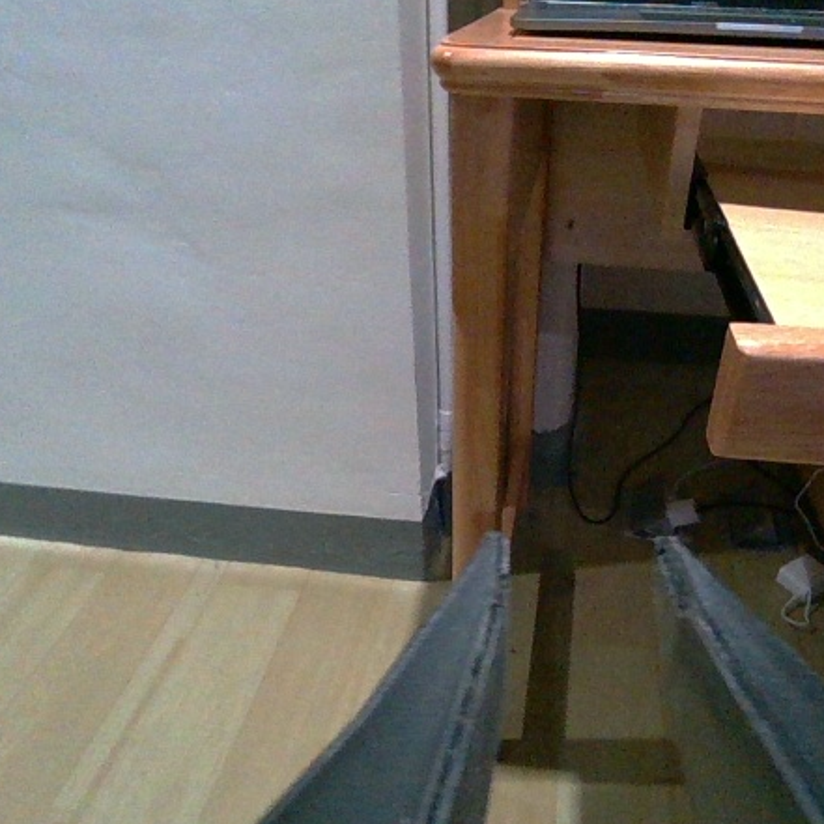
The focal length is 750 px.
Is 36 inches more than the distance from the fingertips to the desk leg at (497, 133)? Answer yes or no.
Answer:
Yes
